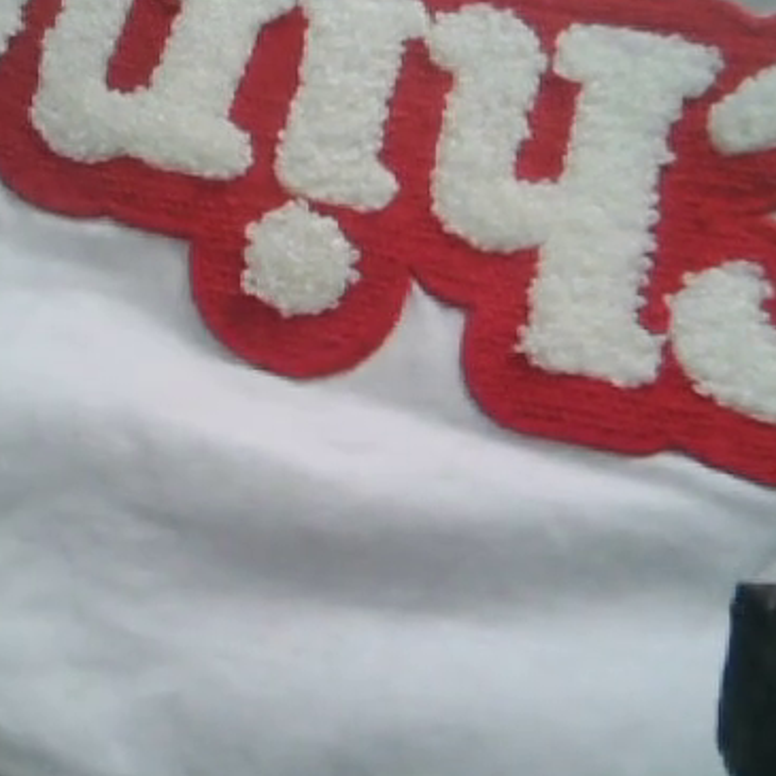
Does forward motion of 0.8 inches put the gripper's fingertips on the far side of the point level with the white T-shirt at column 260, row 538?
nope

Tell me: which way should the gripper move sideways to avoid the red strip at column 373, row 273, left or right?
left

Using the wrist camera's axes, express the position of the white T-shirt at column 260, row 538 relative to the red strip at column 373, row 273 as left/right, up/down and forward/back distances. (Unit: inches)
0.8 inches left, 1.7 inches down, 0.7 inches back

